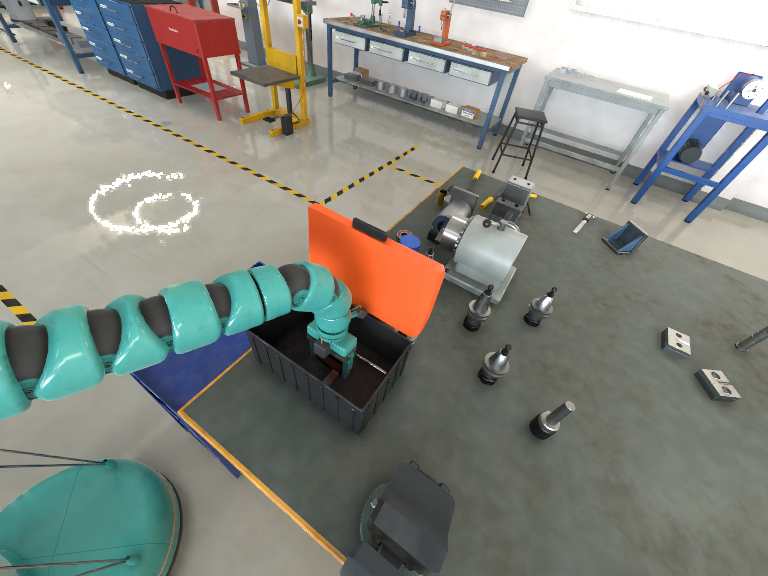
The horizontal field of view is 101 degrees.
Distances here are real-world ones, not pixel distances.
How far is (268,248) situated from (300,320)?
1.47 m

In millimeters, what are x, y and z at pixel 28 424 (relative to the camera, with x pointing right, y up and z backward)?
(-1470, -564, -1304)

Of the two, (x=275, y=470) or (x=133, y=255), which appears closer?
(x=275, y=470)

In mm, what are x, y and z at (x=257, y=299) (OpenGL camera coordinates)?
(-185, -17, -462)

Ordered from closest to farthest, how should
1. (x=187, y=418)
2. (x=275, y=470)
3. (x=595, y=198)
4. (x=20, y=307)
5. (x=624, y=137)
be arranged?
(x=275, y=470) → (x=187, y=418) → (x=20, y=307) → (x=595, y=198) → (x=624, y=137)

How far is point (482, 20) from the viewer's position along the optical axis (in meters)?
3.62

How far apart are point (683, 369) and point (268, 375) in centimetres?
117.1

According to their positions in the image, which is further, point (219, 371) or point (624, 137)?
point (624, 137)

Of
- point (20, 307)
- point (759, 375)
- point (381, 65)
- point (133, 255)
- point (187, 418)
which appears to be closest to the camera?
point (187, 418)

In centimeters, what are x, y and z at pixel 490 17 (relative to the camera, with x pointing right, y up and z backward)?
(120.5, 306.1, -356.9)

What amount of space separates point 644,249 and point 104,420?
2.41 m

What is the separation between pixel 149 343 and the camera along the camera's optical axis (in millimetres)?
386

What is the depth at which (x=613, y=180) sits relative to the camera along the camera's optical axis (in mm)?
3331

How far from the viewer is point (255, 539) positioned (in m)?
1.14

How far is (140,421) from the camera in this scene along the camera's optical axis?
135.8cm

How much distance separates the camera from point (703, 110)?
2627 millimetres

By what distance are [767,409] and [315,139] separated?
3.73 metres

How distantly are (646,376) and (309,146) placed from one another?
3.37 metres

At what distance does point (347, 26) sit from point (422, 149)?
5.828ft

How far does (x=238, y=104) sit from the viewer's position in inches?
154.02

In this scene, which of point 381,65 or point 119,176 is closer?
point 119,176

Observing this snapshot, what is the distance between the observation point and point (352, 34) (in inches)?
150.25

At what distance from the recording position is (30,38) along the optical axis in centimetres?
478.4
